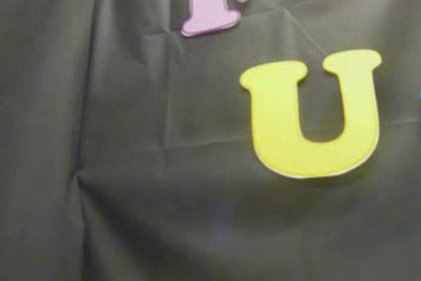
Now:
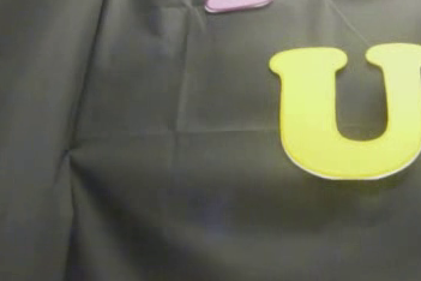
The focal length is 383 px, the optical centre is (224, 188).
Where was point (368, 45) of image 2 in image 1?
[325, 54]
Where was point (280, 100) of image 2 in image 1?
[250, 112]
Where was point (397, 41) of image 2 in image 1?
[350, 48]
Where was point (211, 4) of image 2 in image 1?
[186, 28]
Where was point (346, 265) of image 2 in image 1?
[320, 253]
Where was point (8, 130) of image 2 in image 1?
[20, 158]
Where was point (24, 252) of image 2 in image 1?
[44, 261]
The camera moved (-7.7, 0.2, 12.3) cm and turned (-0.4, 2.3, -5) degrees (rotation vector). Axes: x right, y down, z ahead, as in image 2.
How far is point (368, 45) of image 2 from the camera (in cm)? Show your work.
In image 1: (325, 54)
Lens distortion: too large to triangulate
Depth ≈ 78.4 cm
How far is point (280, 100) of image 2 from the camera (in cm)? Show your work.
In image 1: (250, 112)
Lens distortion: too large to triangulate
Depth ≈ 83.7 cm
